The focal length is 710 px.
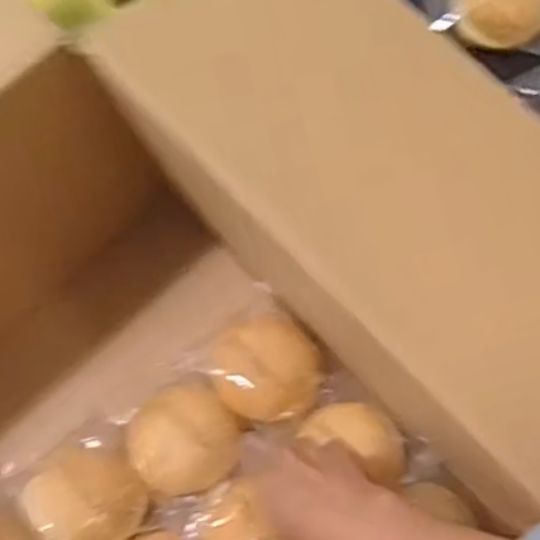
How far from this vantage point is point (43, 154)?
659 mm

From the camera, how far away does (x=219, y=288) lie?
2.276ft

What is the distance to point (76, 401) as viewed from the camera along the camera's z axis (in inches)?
28.63

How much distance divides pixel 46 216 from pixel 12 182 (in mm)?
43

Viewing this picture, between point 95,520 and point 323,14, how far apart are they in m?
0.454

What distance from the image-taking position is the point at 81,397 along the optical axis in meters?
0.731

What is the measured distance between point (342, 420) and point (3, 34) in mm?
466

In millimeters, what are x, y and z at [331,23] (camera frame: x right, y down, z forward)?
(48, -177, 548)

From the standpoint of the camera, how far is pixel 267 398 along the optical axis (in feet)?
2.033

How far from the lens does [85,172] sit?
2.245 ft

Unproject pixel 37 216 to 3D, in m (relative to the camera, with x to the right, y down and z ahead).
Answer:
(-0.205, -0.043, 0.682)

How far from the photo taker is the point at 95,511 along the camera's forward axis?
0.625 m

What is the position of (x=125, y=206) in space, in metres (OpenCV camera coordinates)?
(-0.133, -0.055, 0.711)

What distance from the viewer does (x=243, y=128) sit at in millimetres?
503

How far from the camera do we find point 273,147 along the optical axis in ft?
1.632

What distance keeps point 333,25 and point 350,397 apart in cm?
31.2

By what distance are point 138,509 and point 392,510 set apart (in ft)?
1.031

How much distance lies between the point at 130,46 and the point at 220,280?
0.244m
